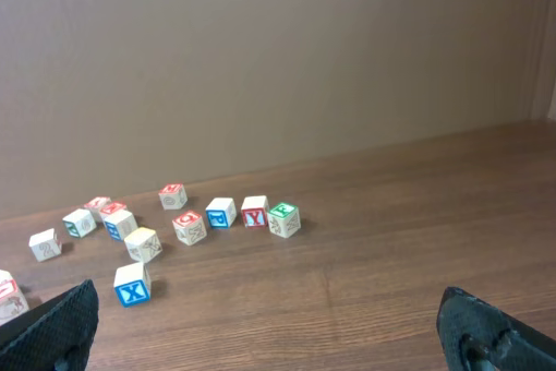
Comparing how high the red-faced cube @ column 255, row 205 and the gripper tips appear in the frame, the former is higher.
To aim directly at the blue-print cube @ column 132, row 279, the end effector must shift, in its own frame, down.
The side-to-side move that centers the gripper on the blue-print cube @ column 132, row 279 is 14 cm to the left.
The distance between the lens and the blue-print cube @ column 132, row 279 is 37 cm.
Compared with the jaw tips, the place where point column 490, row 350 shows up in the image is lower.
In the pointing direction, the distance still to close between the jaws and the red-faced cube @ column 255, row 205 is 33 cm.
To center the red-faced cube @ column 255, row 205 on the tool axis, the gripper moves 2 cm to the left and 16 cm down.
